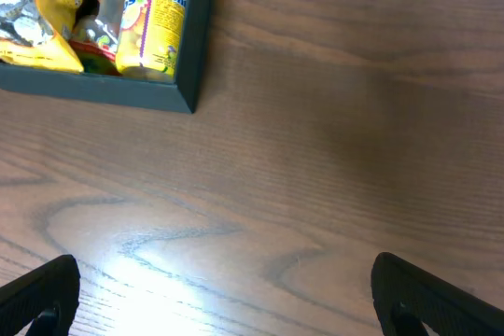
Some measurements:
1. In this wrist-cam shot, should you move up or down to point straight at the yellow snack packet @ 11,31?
up
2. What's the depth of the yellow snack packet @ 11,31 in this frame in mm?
241
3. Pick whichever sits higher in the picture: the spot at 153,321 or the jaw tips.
The jaw tips.
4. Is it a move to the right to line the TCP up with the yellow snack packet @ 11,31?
No.
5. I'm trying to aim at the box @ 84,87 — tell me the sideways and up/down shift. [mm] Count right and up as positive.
[-120, 25]
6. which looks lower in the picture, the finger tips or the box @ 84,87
The finger tips.
